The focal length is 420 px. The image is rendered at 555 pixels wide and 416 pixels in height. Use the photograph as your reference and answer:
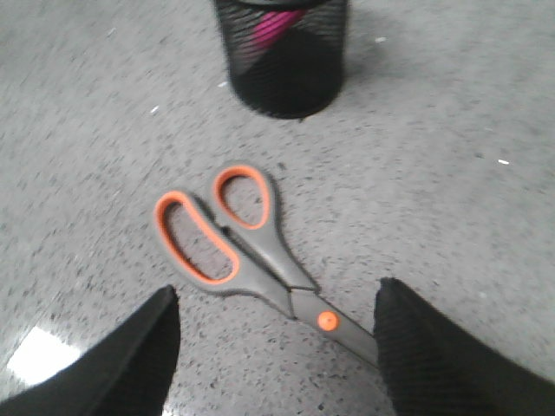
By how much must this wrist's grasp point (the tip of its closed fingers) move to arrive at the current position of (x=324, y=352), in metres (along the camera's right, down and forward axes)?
(0.023, 0.049, 0.108)

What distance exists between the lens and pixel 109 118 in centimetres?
29.2

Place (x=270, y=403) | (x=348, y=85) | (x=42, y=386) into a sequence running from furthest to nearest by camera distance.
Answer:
(x=348, y=85) → (x=270, y=403) → (x=42, y=386)

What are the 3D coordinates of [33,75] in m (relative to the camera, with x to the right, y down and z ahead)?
(-0.179, -0.089, 0.310)

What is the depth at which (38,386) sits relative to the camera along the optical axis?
0.232 ft

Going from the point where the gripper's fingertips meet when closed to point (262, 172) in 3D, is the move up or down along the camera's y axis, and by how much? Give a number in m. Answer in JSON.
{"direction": "up", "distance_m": 0.048}

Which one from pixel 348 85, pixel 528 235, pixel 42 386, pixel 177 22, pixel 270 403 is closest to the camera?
pixel 42 386

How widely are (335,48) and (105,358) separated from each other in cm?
22.7

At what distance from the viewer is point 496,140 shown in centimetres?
27.6

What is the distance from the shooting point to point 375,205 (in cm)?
25.9

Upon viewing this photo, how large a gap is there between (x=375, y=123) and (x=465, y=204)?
0.08 metres

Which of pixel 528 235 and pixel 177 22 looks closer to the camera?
pixel 528 235

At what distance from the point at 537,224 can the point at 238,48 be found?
20.6 cm

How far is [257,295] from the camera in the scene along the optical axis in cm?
23.1

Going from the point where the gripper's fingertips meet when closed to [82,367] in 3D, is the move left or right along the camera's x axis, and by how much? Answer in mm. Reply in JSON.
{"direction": "left", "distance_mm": 36}

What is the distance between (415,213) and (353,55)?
12.9 centimetres

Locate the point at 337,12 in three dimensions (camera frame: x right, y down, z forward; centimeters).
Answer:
(3.1, -10.2, 23.4)

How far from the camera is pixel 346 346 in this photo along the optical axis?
0.728ft

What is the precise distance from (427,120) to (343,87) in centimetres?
6.2

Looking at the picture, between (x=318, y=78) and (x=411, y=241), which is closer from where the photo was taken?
(x=411, y=241)

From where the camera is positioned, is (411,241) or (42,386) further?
(411,241)

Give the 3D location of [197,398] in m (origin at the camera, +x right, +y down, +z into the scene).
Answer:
(-0.043, 0.102, 0.218)

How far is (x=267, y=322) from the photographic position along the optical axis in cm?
23.2

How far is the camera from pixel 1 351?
230 mm

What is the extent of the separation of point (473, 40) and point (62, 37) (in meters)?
0.31

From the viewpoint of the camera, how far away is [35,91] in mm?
304

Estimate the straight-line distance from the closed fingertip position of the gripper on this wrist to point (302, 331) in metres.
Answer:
0.12
